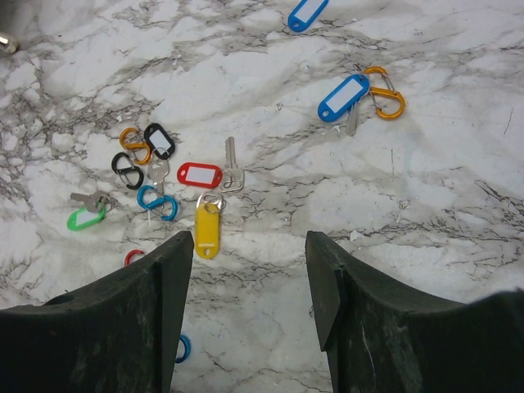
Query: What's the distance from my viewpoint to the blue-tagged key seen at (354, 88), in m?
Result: 0.265 m
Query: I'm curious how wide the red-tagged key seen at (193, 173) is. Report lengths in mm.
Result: 21 mm
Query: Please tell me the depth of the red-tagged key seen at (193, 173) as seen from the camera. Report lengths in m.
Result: 0.303 m
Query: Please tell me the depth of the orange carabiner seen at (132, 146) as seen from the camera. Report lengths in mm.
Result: 333 mm
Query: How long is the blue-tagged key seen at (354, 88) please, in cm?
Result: 4.9 cm
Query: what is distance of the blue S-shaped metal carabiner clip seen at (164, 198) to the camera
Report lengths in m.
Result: 0.301 m
